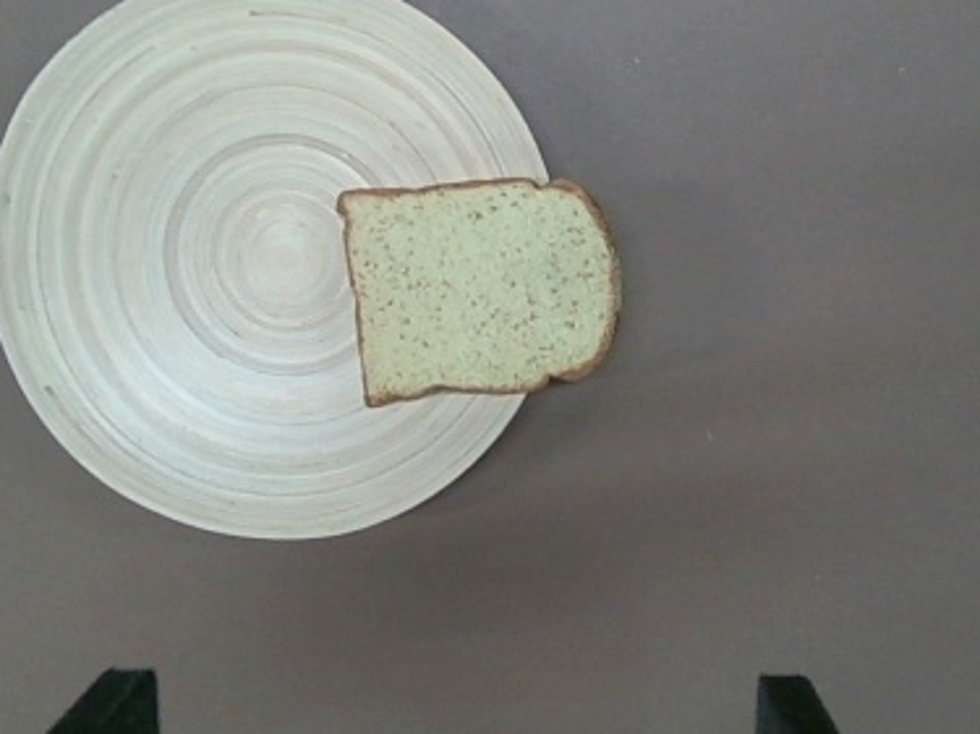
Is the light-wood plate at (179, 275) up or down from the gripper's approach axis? Move the gripper up.
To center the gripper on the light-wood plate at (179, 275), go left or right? Left for the light-wood plate at (179, 275).
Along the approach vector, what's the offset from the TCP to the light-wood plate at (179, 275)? Still 39.6 cm.
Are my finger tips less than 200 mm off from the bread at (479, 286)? No
